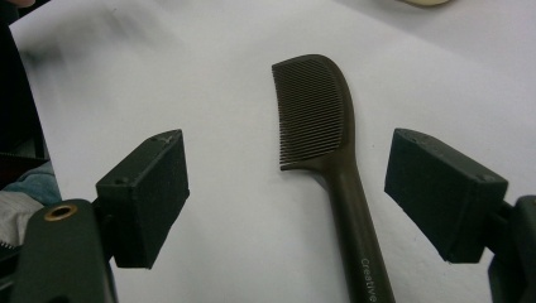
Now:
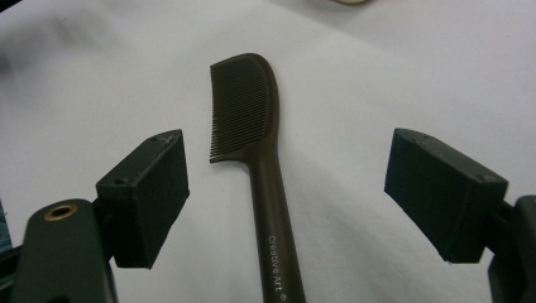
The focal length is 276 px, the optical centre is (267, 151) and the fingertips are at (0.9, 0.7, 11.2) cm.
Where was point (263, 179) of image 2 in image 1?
[346, 195]
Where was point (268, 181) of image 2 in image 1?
[352, 196]
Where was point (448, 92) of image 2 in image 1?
out of view
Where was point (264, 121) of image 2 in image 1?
[340, 129]
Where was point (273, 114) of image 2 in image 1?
[349, 122]
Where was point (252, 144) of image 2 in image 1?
[327, 153]
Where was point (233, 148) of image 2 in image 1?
[305, 156]
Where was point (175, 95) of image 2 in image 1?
[235, 94]
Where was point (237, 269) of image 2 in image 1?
[314, 288]
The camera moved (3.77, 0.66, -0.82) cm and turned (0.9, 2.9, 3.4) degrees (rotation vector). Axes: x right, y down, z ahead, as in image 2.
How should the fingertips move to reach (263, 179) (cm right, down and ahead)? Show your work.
Match in image 1: (346, 195)
Lens distortion: small
With the camera's turn undone = (346, 195) rotated by (-0.9, -2.9, -3.4) degrees = (334, 195)
Disparity in x = 334 − 263 = 71 px
Pixels from centre = 334 − 267 = 67 px
Depth = (focal length × move right − pixels from centre × move ahead) / disparity = (276 × 3.77 − 67 × (-0.82)) / 71 = (1040.52 − (-54.94)) / 71 = 1095.46 / 71 = 15.4 cm
Right of the camera = (x − centre x) × depth / focal length = (263 − 267) × 15.4 / 276 = -0.2 cm
Down from the camera = (y − centre y) × depth / focal length = (179 − 151) × 15.4 / 276 = 1.6 cm
From the fingertips = (right, down, depth) − fingertips = (-0.2, 1.6, 15.4) − (0.9, 0.7, 11.2) = (-1.1, 0.9, 4.2) cm
If I closed now, would that point be between the fingertips? no
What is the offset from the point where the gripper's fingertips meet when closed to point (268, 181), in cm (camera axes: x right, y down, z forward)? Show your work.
Match in image 1: (352, 196)
Lens distortion: small
With the camera's turn undone = (352, 196) rotated by (-0.9, -2.9, -3.4) degrees = (340, 195)
Disparity in x = 340 − 268 = 72 px
Pixels from centre = 340 − 267 = 73 px
Depth = (focal length × move right − pixels from centre × move ahead) / disparity = (276 × 3.77 − 73 × (-0.82)) / 72 = (1040.52 − (-59.86)) / 72 = 1100.38 / 72 = 15.3 cm
Right of the camera = (x − centre x) × depth / focal length = (268 − 267) × 15.3 / 276 = 0.1 cm
Down from the camera = (y − centre y) × depth / focal length = (181 − 151) × 15.3 / 276 = 1.7 cm
From the fingertips = (right, down, depth) − fingertips = (0.1, 1.7, 15.3) − (0.9, 0.7, 11.2) = (-0.8, 1.0, 4.1) cm
If I closed now, would that point be between the fingertips? no
